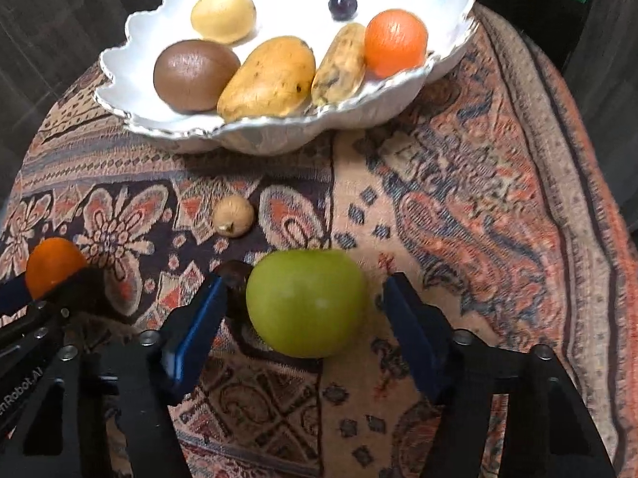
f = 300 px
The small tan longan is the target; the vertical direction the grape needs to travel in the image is down.
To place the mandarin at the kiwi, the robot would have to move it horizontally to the left in the image.
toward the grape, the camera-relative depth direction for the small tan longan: farther
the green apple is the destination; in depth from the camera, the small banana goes closer
